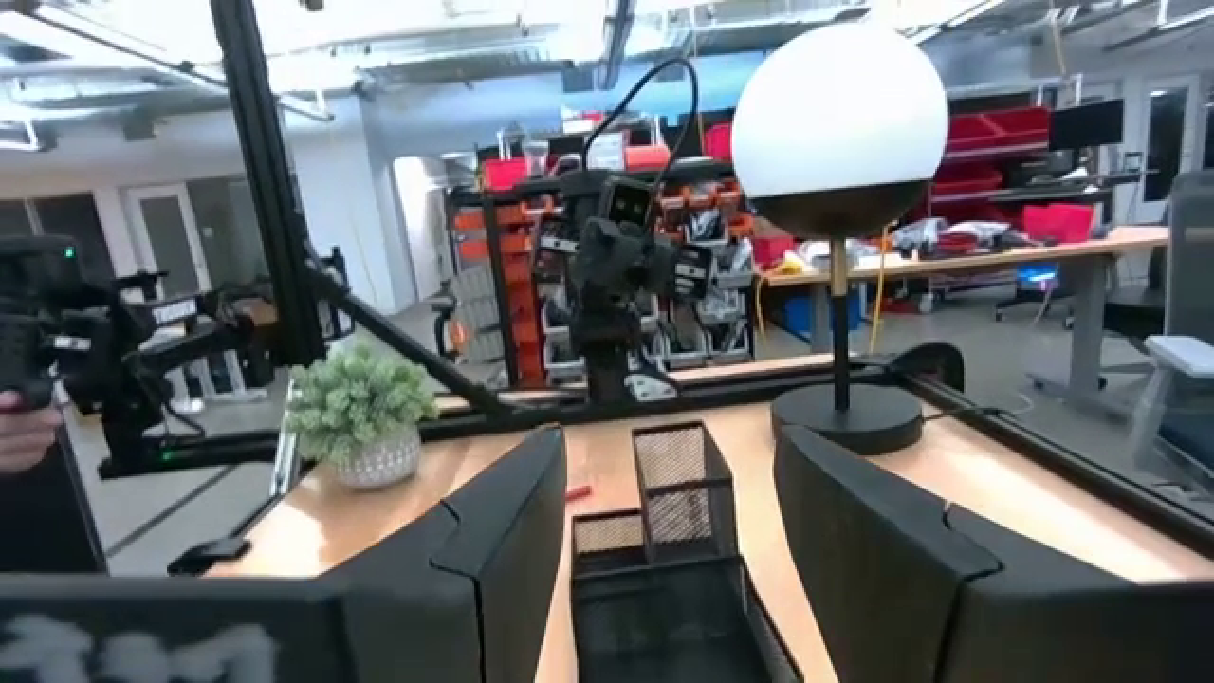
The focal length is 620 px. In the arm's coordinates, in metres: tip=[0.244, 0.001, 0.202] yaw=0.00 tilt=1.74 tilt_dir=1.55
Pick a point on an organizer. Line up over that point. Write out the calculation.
Organizer: pixel (672, 619)
Where the gripper would land: below the image
Offset right in the image ≈ 0.002 m
Offset up in the image ≈ 0.215 m
Image right, in the arm's axes = (cos(yaw), sin(yaw)) = (cos(0.00), sin(0.00)) = (1.000, 0.000)
Image up, in the arm's axes = (-sin(yaw), cos(yaw)) = (0.000, 1.000)
Move = offset right · image right + offset up · image up = 0.002 · (1.000, 0.000) + 0.215 · (0.000, 1.000) = (0.002, 0.215) m
Goal = tip + move = (0.244, 0.001) + (0.002, 0.215) = (0.246, 0.216) m
Distance to move = √(0.002² + 0.215²) = 0.215 m
Lined up before moving (within 0.02 m)? 0.215 ≥ 0.02, so no
